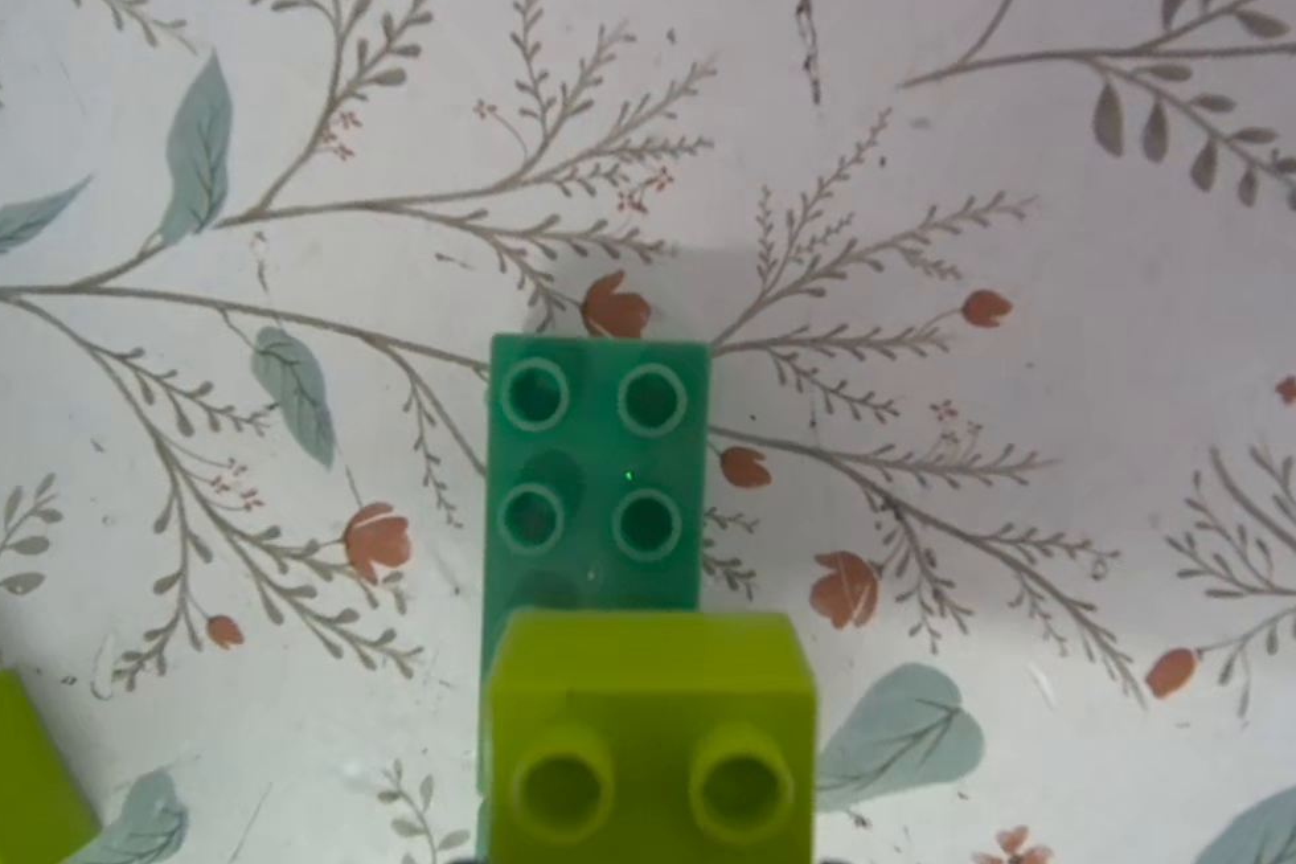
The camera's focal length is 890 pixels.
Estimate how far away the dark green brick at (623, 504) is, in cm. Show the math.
True span: about 3.1 cm
Opposite edges: (486, 501), (703, 506)
Span in pixels = sqrt((703 - 486)^2 + (506 - 501)^2) = 217 px
Distance = focal length * true span / span in pixels = 890 * 3.1 / 217 = 12.7 cm
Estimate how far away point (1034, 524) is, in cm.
14.2
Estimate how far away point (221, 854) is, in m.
0.155
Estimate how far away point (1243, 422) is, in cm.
13.9
